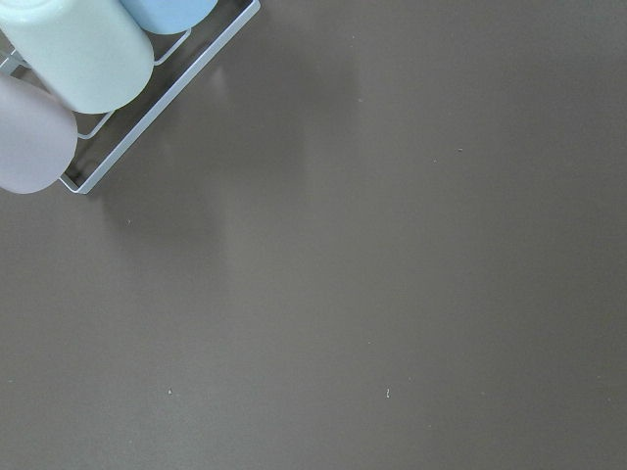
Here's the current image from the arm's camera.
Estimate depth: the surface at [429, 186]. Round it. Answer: ~37 centimetres
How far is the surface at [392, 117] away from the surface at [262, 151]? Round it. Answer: ~11 centimetres
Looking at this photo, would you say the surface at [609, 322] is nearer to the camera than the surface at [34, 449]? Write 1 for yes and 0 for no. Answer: 1
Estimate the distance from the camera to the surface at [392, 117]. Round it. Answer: ~37 centimetres
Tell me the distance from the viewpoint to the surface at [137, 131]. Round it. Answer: ~39 centimetres
